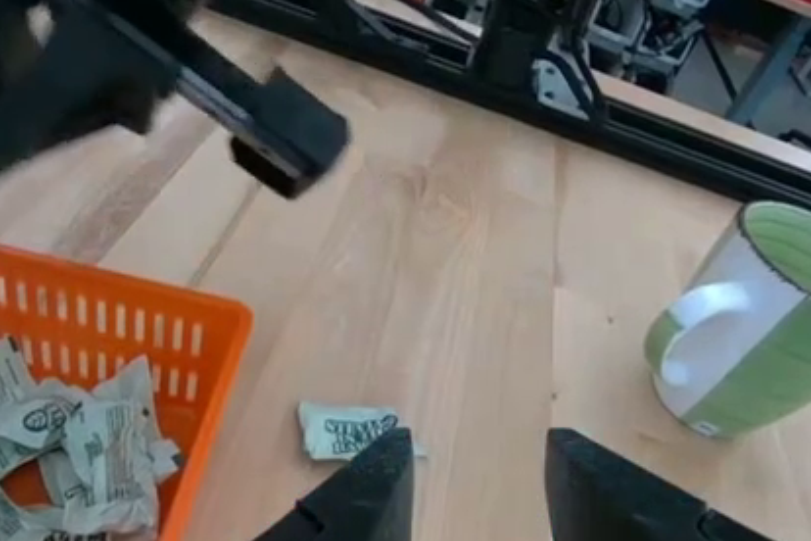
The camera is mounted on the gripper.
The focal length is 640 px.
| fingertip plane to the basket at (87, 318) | 125 mm |
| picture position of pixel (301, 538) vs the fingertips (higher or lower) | lower |
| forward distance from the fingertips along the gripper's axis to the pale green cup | 159 mm |
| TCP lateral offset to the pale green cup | right: 150 mm |
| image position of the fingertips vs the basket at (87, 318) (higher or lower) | lower |
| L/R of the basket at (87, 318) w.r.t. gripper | left |
